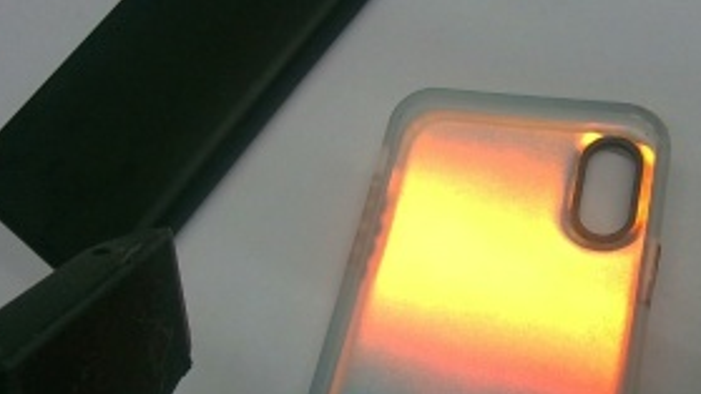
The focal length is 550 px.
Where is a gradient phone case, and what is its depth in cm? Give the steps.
Pixel: (488, 342)
Edges: (334, 312), (637, 361)
Apparent span = sqrt((637 - 334)^2 + (361 - 312)^2) = 307 px
True span ≈ 7.7 cm
Distance from the camera = focal length * true span / apparent span = 550 * 7.7 / 307 = 13.8 cm
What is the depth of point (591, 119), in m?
0.15
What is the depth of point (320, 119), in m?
0.17
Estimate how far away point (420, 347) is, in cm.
13.9
